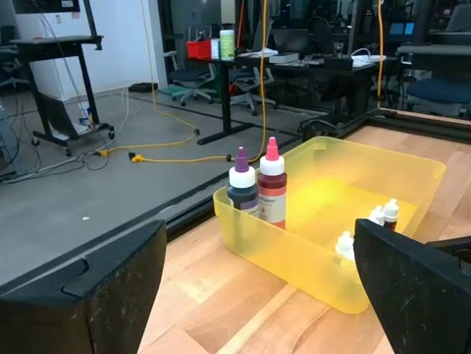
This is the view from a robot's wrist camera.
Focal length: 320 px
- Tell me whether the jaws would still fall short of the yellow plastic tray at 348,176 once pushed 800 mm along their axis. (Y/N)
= N
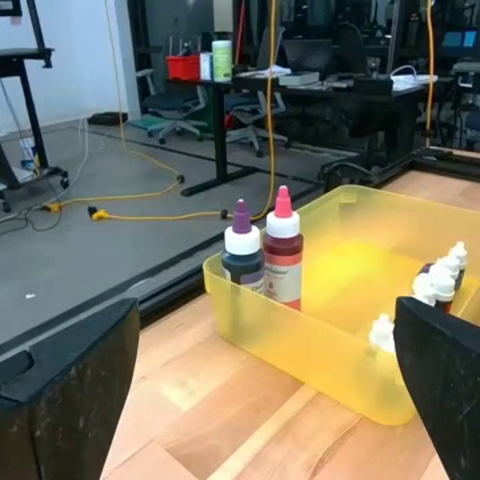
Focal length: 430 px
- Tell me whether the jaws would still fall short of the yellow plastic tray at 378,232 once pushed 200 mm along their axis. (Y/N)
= Y
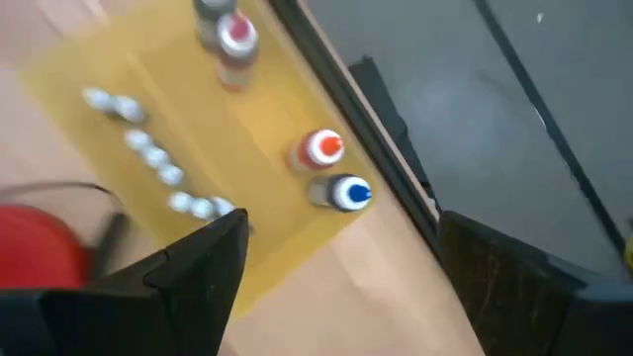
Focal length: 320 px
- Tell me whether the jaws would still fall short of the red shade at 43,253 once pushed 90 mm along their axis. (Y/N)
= Y
